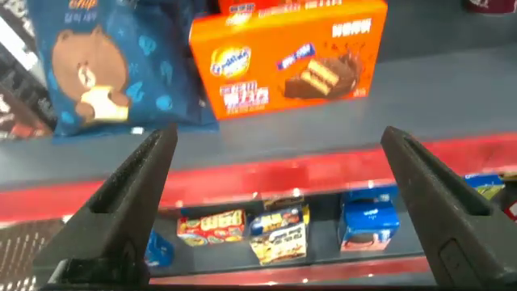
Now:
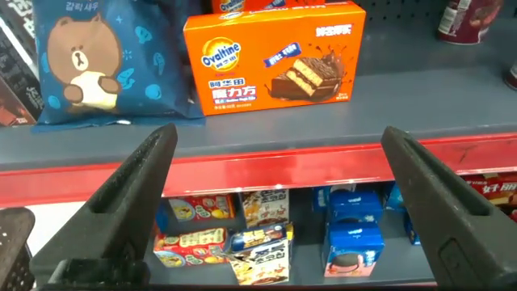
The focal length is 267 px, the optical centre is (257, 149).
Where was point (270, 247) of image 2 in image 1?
[287, 231]
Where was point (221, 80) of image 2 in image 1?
[232, 86]
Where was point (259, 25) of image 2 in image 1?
[270, 29]
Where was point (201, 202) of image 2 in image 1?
hidden
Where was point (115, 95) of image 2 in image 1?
[126, 108]
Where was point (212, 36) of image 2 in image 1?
[220, 44]
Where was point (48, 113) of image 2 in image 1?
[62, 126]
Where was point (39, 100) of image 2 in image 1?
[52, 112]
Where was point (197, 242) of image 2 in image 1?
[217, 225]
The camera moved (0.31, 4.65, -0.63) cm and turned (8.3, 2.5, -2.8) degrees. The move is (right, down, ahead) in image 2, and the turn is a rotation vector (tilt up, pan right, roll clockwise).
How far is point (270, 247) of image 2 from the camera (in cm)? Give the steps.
Match in image 1: (287, 231)
Lens distortion: small
Without the rotation = (287, 231) rotated by (-8.3, -2.5, 2.8) degrees = (271, 276)
Shift in y = 276 - 247 = 29 px
Pixels from centre = 276 - 149 = 127 px
Depth = (focal length × move down - pixels from centre × move ahead) / shift = (267 × 4.65 - 127 × (-0.63)) / 29 = (1241.55 - (-80.01)) / 29 = 1321.56 / 29 = 45.6 cm
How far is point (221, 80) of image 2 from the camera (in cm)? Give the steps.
Match in image 1: (232, 86)
Lens distortion: small
Without the rotation = (232, 86) rotated by (-8.3, -2.5, 2.8) degrees = (223, 124)
Shift in y = 124 - 80 = 44 px
Pixels from centre = 124 - 149 = -25 px
Depth = (focal length × move down - pixels from centre × move ahead) / shift = (267 × 4.65 - (-25) × (-0.63)) / 44 = (1241.55 - 15.75) / 44 = 1225.8 / 44 = 27.9 cm
